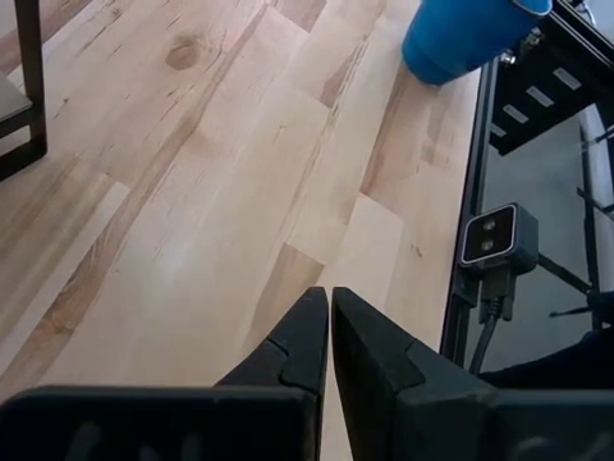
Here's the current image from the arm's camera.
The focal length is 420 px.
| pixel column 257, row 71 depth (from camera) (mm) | 310 |
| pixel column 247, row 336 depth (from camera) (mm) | 232 |
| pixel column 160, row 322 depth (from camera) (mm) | 213 |
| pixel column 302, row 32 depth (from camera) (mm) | 349 |
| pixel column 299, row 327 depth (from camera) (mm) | 79 |
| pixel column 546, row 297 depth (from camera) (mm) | 1795 |
